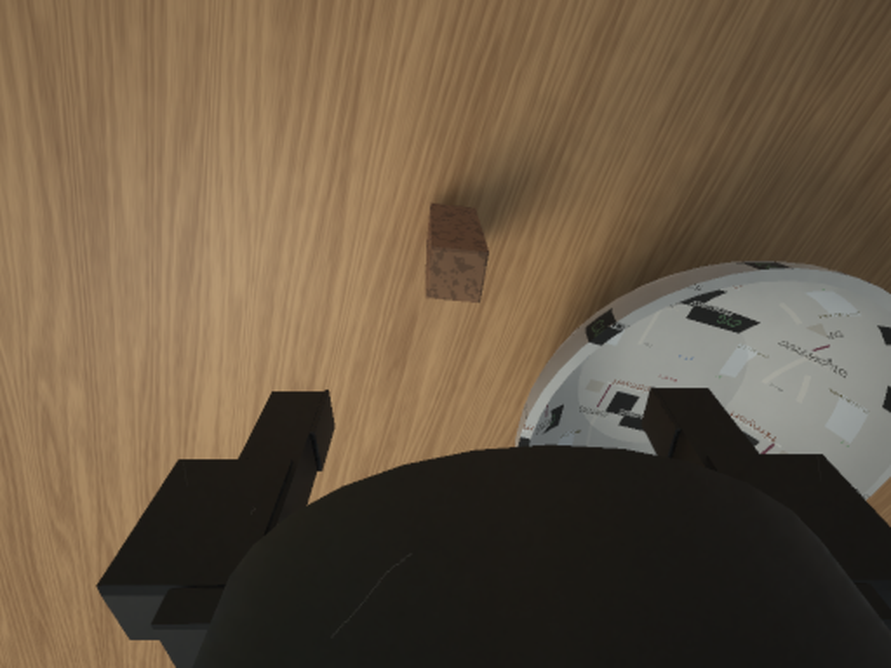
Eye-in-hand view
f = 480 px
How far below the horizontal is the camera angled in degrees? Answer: 60
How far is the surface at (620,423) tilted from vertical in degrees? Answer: 90
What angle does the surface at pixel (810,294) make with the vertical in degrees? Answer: 32
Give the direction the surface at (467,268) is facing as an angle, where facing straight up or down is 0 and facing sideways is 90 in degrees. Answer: 0
